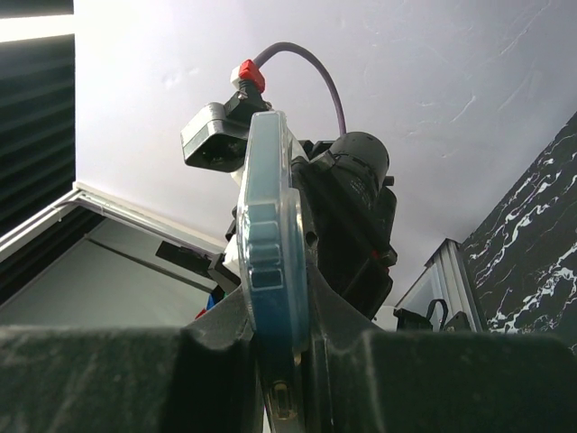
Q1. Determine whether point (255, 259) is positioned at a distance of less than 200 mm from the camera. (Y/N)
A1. Y

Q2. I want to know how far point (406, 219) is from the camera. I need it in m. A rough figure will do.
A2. roughly 0.81 m

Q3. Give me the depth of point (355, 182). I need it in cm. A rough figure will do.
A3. roughly 25 cm

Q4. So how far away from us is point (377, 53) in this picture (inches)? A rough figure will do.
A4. roughly 25 in

